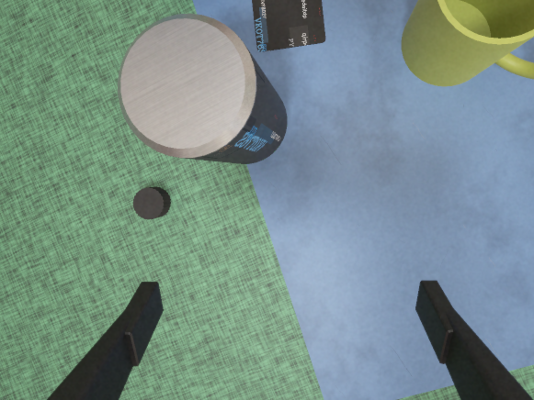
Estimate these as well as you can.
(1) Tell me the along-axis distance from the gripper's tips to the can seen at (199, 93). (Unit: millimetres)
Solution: Around 45 millimetres
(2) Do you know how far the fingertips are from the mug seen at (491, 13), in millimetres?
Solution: Around 238 millimetres
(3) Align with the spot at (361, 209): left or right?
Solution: Right
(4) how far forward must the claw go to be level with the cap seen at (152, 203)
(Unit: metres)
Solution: Around 0.133 metres
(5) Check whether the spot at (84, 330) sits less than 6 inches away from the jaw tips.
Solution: Nope
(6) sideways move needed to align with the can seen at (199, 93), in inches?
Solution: Left: 1.6 inches
